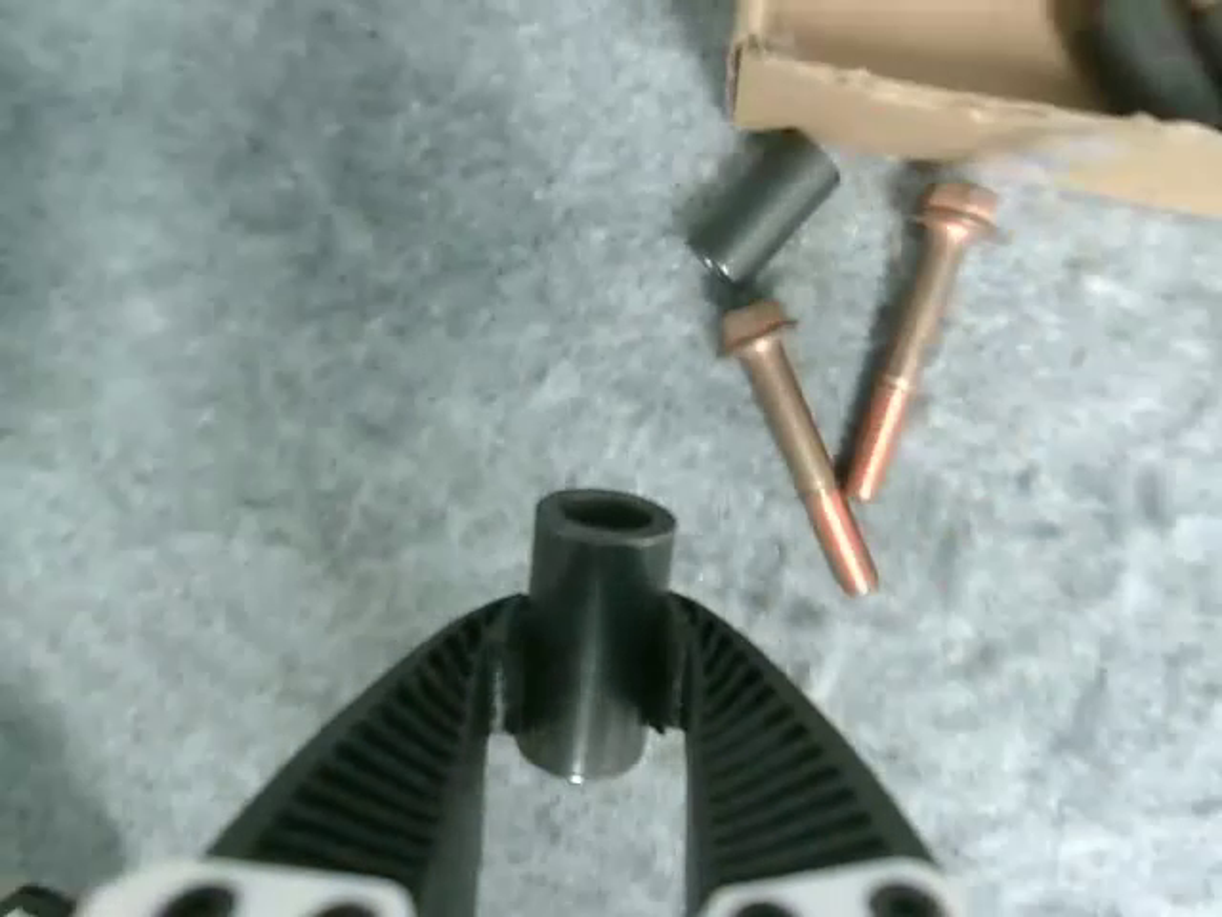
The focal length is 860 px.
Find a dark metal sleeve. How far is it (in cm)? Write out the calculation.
Position in the image: (592, 621)
Edges: (515, 630), (662, 643)
Size in pixels = √((662 − 515)² + (643 − 630)²) = 148 px
Actual size ≈ 2.0 cm
Depth = focal length × actual size ÷ size in pixels = 860 × 2.0 ÷ 148 = 11.6 cm
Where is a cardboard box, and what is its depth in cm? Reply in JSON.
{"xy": [875, 52], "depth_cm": 19.9}
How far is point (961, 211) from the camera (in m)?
0.190
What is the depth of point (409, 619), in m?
0.224
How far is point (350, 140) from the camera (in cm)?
21.5
